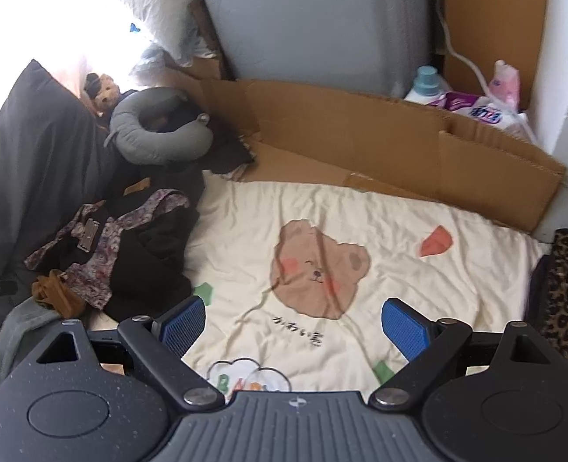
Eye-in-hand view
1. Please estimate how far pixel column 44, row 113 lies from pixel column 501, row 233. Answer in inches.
about 42.1in
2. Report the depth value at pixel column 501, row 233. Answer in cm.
about 53.7cm
